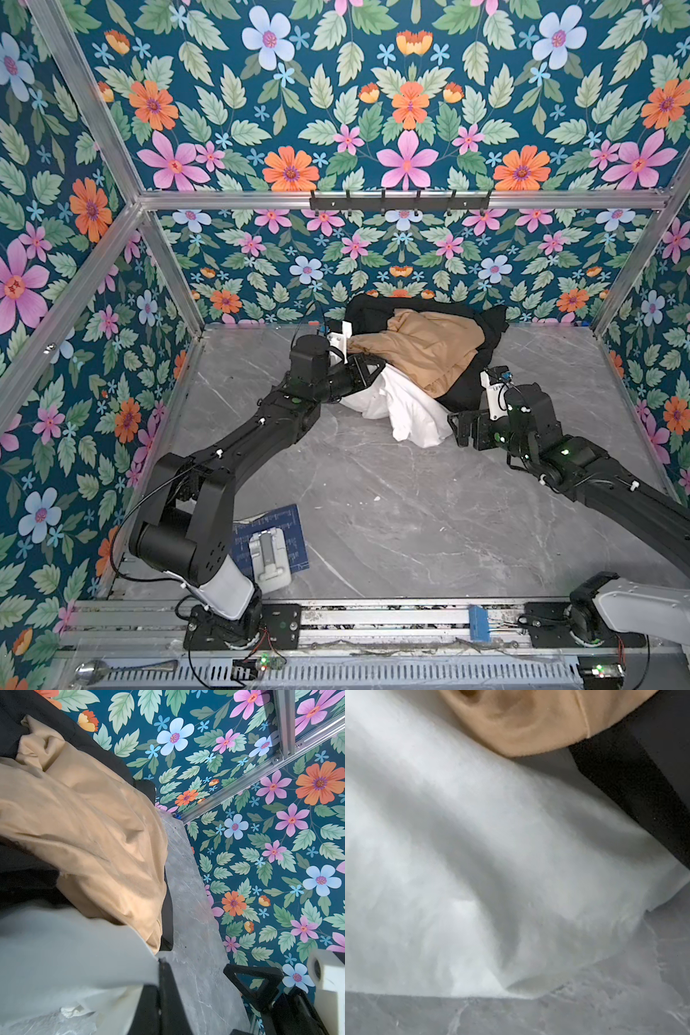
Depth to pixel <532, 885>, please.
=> 179 millimeters
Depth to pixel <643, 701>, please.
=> 178 millimeters
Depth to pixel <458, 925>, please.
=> 168 millimeters
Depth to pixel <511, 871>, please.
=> 175 millimeters
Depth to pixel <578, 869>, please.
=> 182 millimeters
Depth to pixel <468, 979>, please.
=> 178 millimeters
